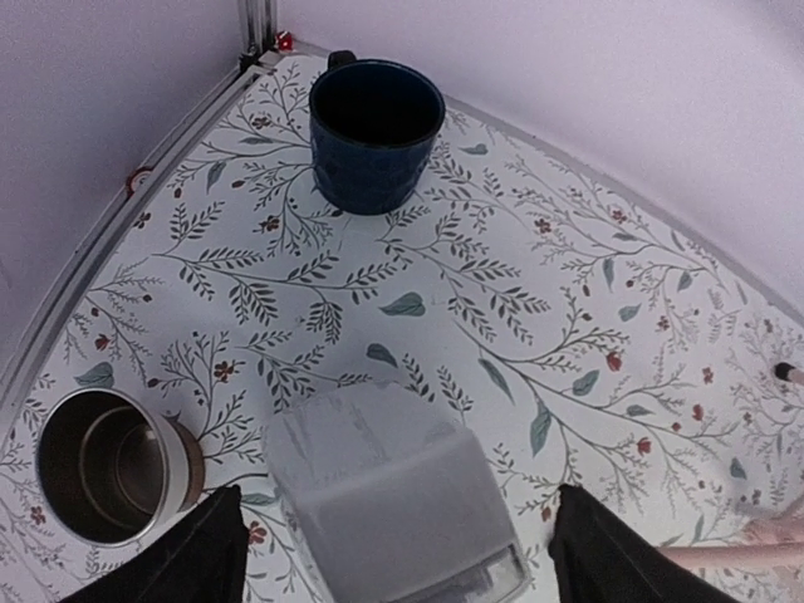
Straight-line range from the fingertips to the dark cup at x=378, y=112: 28.6 centimetres.
